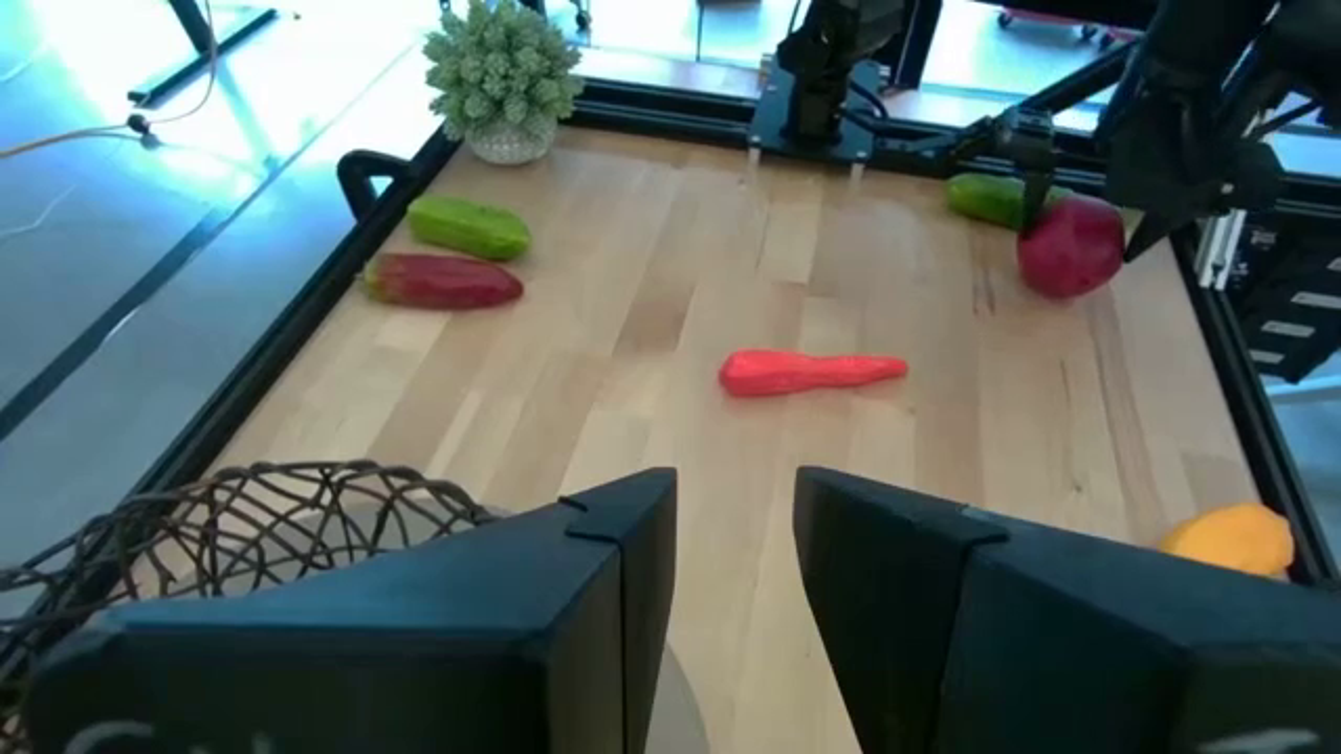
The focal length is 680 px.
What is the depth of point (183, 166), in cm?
222.8
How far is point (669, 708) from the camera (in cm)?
36.8
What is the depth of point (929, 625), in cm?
6.8
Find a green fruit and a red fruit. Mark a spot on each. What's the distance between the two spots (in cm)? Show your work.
Green fruit: at (453, 223), depth ≈ 59.9 cm
Red fruit: at (1069, 252), depth ≈ 54.5 cm
Offset across the image ≈ 51.6 cm
Depth offset = 59.9 − 54.5 = 5.4 cm
Distance = √(offset across the image² + depth offset²) = √(51.6² + 5.4²) = 51.9 cm
